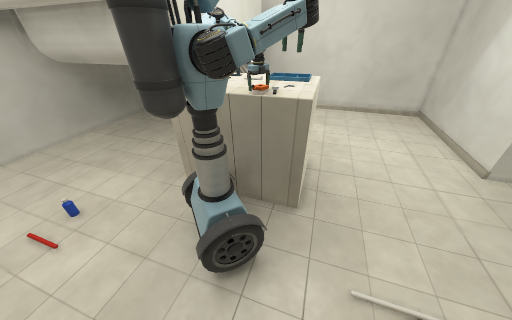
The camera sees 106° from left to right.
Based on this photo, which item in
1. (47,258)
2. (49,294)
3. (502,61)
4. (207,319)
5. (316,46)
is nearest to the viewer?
(207,319)

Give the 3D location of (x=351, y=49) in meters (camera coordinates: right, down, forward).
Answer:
(1.421, -1.645, 2.868)

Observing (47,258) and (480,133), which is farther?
(480,133)

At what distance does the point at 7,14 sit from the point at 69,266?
2494 millimetres

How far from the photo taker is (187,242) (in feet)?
3.933

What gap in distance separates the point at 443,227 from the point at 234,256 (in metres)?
1.367

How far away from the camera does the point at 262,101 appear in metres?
1.076

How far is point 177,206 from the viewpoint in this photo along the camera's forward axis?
4.776 feet

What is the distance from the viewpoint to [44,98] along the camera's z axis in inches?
85.47

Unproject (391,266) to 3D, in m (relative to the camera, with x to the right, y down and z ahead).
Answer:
(0.743, 0.584, 1.057)

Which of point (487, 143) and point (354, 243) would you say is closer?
point (354, 243)

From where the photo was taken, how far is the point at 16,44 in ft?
6.282

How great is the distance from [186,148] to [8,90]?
2074 mm

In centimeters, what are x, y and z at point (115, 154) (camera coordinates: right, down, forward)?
(-154.8, -6.1, 212.3)

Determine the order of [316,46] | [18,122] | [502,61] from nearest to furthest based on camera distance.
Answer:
[502,61], [18,122], [316,46]

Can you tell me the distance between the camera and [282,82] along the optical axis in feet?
4.402

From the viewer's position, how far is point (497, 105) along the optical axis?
1659mm

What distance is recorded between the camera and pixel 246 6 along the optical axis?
6.996ft

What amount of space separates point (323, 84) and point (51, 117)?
3.737 meters

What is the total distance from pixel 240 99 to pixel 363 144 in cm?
175.2

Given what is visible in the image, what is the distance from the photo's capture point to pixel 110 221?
134.5cm

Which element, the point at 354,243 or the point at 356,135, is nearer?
the point at 354,243

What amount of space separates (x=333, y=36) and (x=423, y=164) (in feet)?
7.123
